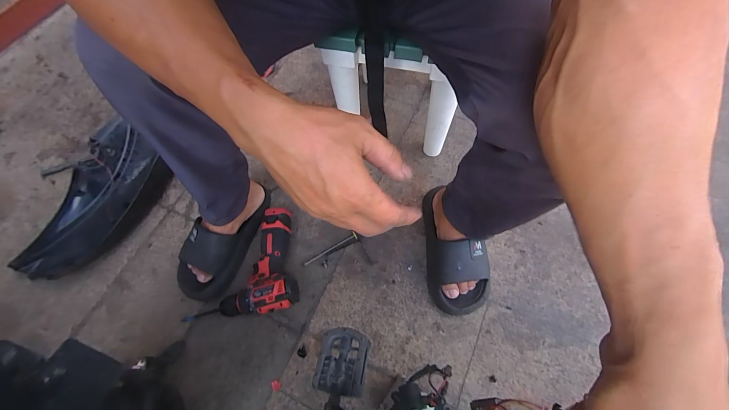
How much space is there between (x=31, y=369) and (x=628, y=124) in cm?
42.7

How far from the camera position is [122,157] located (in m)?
0.75

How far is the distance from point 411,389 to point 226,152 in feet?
1.30

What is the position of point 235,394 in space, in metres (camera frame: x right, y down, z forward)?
(-0.226, 0.332, 0.559)

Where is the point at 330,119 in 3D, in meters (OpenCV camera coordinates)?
(-0.024, -0.060, 0.226)

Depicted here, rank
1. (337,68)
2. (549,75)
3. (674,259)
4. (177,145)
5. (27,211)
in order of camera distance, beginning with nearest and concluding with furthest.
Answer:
1. (674,259)
2. (549,75)
3. (177,145)
4. (337,68)
5. (27,211)

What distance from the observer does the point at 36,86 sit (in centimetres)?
87.1

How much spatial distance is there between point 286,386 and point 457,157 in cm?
59.4

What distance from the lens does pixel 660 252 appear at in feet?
0.55

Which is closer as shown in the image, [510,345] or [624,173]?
[624,173]

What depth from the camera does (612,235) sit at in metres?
0.18

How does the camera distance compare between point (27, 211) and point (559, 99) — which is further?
point (27, 211)

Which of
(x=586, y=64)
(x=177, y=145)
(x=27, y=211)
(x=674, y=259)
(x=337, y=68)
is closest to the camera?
(x=674, y=259)

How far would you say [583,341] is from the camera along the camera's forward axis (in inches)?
22.73

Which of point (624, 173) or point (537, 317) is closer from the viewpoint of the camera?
point (624, 173)

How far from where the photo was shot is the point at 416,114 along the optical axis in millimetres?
814

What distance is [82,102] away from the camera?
0.85m

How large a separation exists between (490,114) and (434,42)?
0.16 meters

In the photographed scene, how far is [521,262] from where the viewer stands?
64.4 cm

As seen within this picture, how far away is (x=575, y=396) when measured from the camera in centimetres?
53.8

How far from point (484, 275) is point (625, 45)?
483 mm

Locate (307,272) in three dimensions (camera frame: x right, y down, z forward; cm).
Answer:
(-11.5, 13.6, 64.4)

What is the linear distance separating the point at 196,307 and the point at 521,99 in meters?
0.65
